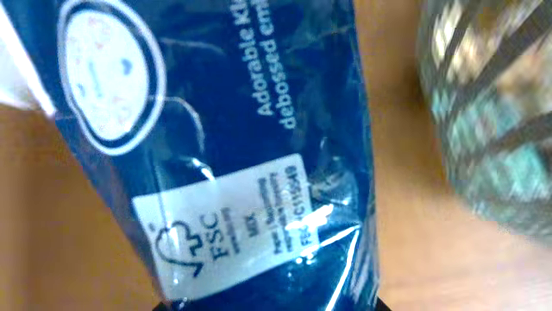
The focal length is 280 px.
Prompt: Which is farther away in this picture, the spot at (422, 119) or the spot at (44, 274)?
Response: the spot at (44, 274)

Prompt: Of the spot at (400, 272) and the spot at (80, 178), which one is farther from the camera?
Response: the spot at (80, 178)

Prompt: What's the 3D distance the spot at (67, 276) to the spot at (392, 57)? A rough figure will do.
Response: 589 mm

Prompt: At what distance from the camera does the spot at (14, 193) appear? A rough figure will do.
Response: 460 mm

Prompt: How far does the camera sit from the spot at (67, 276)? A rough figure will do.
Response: 445 mm

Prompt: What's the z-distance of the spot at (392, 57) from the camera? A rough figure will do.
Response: 361 mm

